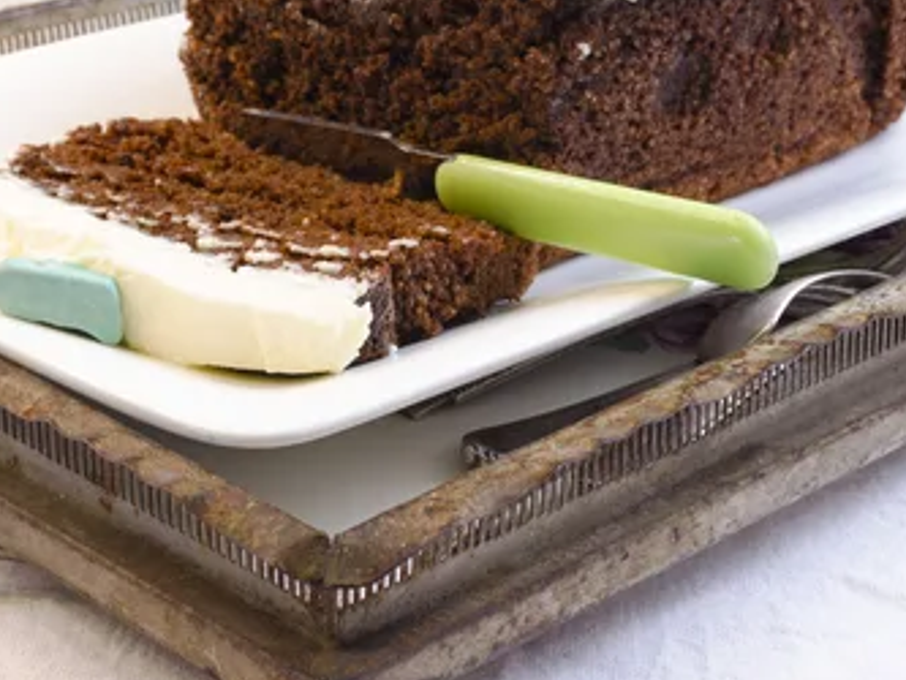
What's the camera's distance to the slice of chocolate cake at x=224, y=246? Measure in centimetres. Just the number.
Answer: 68.9
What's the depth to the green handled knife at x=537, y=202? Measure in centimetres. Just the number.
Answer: 70.7
